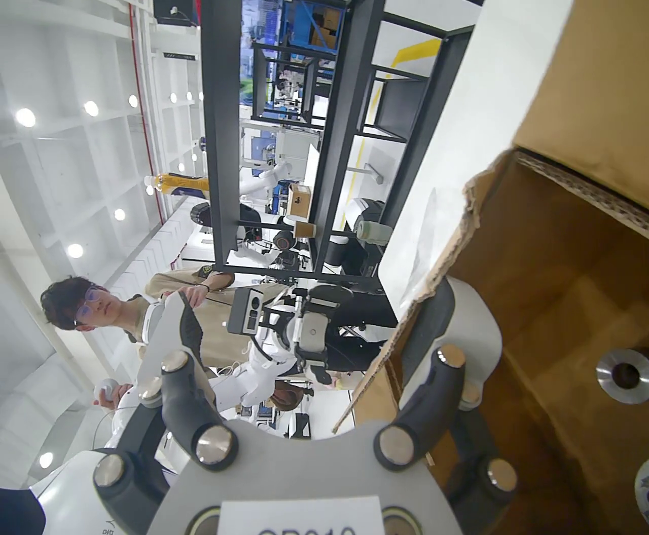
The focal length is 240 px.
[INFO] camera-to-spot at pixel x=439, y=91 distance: 0.80 m
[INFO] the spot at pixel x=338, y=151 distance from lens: 0.63 m
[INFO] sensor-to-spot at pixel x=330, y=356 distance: 0.90 m
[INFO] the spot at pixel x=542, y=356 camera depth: 0.25 m
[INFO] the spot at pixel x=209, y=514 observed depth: 0.05 m
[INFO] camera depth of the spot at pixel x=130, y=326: 0.87 m
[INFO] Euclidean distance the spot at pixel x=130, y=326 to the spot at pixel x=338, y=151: 0.93 m
